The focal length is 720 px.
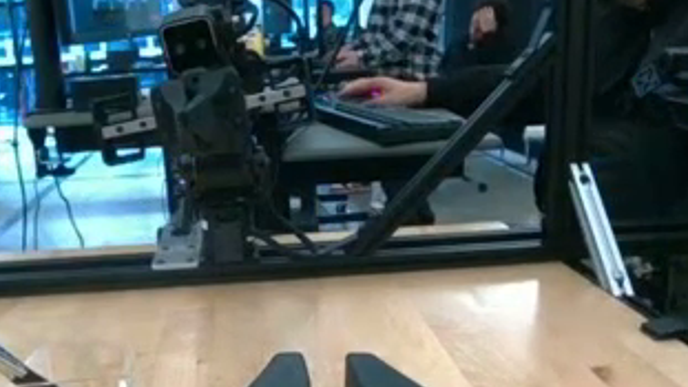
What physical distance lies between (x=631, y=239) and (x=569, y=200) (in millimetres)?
94

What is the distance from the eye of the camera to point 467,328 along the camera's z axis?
2.062ft

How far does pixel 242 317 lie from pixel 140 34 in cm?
89.5

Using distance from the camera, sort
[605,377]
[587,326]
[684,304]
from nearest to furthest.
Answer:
1. [605,377]
2. [587,326]
3. [684,304]

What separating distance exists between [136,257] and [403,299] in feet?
1.027

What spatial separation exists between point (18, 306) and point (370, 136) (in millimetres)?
692

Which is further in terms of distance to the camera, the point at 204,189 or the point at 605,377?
the point at 204,189

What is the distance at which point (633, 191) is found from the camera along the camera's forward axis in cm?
87.2

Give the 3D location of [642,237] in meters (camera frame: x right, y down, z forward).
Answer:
(0.323, 0.051, 0.830)

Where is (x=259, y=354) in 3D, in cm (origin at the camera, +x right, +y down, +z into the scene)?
(-7.0, 13.4, 58.1)

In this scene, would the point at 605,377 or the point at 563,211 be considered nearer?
the point at 605,377

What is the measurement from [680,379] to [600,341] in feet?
0.245

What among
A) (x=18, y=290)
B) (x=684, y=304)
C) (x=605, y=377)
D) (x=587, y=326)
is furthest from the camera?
(x=684, y=304)

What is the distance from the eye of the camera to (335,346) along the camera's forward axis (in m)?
0.595

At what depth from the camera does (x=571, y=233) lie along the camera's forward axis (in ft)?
2.602

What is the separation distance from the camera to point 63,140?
1181 millimetres

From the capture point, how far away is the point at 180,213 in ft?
2.644

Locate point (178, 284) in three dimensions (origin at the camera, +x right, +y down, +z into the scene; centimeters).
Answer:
(-17.9, 9.8, 75.3)

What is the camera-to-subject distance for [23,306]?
69.9cm

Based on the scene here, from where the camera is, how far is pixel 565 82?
0.766 metres

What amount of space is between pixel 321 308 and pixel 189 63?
25.7 cm

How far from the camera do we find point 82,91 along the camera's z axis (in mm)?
1194
